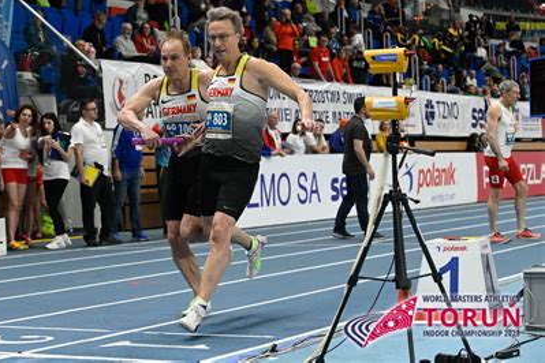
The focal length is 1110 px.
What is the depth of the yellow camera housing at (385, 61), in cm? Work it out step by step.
Edge pixels: (365, 61), (408, 57)
True size ≈ 22.7 cm
Size in pixels = √((408 - 365)² + (61 - 57)²) = 43 px
Depth = focal length × true size / size in pixels = 1110 × 22.7 / 43 = 586.0 cm
